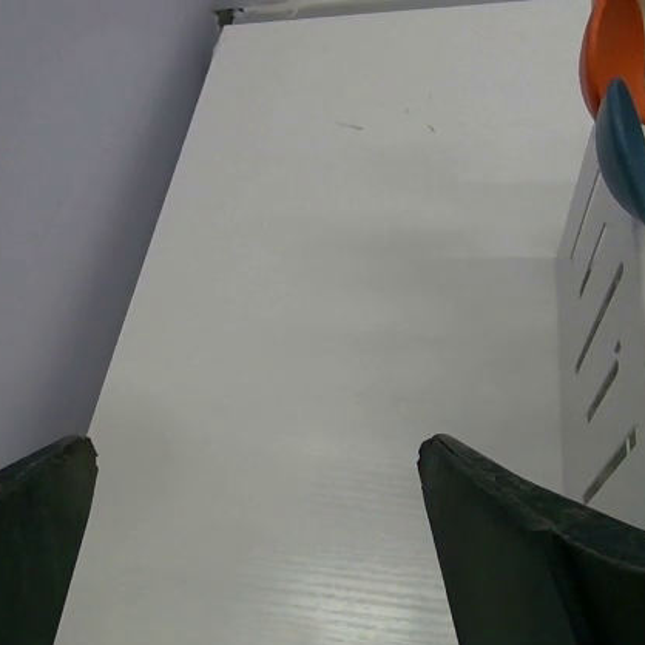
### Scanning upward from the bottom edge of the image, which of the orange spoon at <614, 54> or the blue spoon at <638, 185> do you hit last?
the orange spoon

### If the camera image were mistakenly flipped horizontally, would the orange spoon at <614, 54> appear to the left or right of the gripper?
left

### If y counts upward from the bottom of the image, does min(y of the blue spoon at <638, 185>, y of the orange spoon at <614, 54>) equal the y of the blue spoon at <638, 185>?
yes

